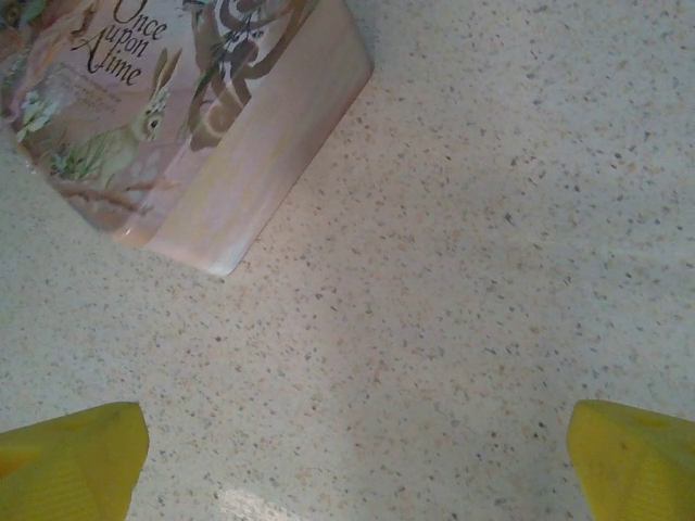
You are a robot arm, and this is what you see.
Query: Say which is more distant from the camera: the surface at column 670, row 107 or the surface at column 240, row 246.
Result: surface at column 240, row 246
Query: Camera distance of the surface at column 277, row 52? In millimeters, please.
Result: 201
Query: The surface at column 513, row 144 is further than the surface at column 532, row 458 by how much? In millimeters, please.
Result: 41
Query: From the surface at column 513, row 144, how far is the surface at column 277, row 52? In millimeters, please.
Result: 130
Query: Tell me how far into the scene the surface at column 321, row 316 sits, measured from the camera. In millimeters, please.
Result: 240
